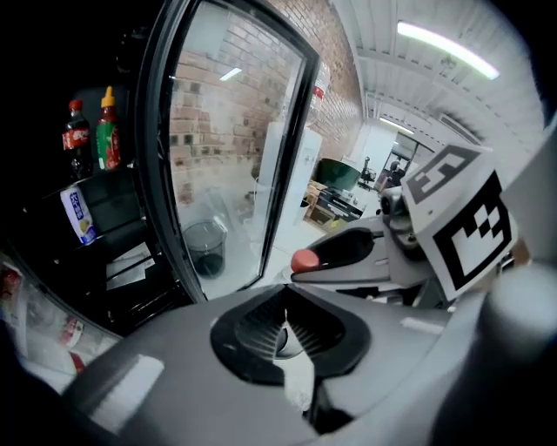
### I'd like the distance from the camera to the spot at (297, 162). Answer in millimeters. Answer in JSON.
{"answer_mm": 726}

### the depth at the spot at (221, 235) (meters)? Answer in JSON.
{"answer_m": 0.371}

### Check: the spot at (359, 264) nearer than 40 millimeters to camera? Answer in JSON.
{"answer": false}

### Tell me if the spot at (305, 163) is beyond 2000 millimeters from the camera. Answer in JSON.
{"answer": false}

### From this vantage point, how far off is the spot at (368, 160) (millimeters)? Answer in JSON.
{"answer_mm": 3806}

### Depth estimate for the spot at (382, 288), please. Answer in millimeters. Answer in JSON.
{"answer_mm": 78}

